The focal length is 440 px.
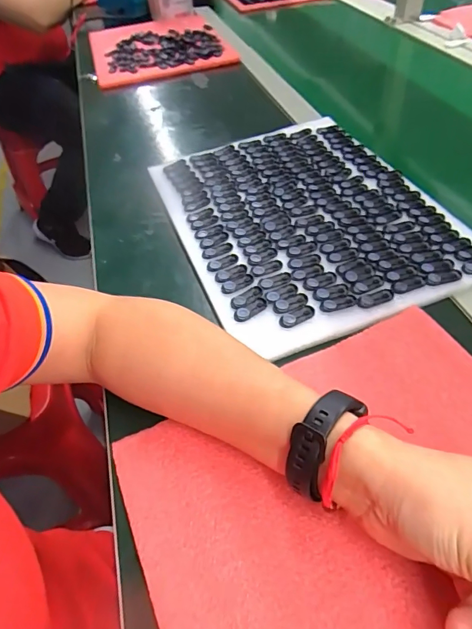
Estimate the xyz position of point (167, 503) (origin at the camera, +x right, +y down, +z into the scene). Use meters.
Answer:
(-0.042, 0.116, 0.273)

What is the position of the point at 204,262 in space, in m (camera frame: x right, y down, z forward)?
(-0.030, -0.050, 0.419)

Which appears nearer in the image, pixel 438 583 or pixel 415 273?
pixel 438 583

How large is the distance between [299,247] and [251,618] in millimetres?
294

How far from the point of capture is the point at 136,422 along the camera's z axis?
0.313 meters

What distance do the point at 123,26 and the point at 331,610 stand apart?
3.631ft

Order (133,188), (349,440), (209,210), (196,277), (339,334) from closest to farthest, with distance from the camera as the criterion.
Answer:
(349,440)
(339,334)
(196,277)
(209,210)
(133,188)

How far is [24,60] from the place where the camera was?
1145 mm

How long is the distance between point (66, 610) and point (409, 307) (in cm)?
33.3

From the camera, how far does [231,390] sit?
258 mm

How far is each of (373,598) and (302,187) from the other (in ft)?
1.263

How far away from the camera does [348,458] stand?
0.220 metres

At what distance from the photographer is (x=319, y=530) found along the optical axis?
256 mm

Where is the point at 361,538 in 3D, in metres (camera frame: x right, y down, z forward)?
(0.071, 0.127, 0.251)

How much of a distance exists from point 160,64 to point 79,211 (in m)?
0.840

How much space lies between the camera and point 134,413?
1.036ft

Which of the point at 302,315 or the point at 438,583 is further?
the point at 302,315

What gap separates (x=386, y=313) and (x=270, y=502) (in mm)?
177

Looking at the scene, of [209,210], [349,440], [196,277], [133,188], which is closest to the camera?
[349,440]

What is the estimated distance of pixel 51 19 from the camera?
1.128 m

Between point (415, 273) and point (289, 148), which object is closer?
point (415, 273)

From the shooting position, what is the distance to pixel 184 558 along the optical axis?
25.2cm

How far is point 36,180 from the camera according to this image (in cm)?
146.7
